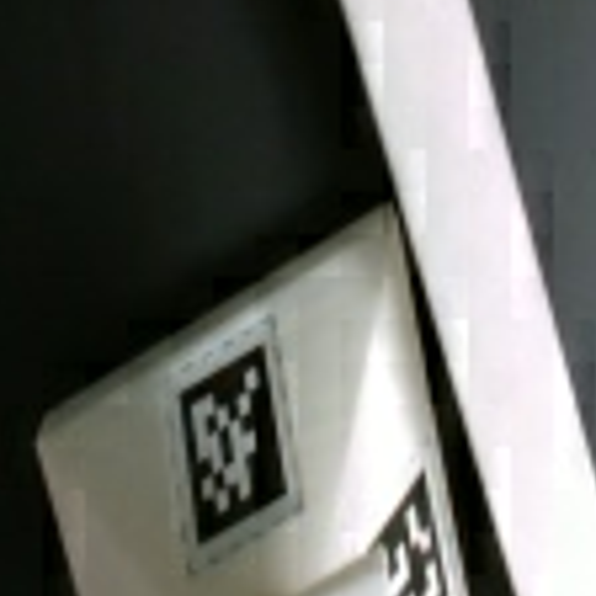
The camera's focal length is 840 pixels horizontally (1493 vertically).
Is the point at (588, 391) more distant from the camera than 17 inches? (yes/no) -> no
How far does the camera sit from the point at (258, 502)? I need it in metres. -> 0.175 metres
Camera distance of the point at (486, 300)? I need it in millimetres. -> 162 millimetres
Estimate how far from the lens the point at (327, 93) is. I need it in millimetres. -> 184 millimetres
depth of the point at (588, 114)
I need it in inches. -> 7.4 inches
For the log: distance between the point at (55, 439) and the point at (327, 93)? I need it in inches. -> 2.9 inches
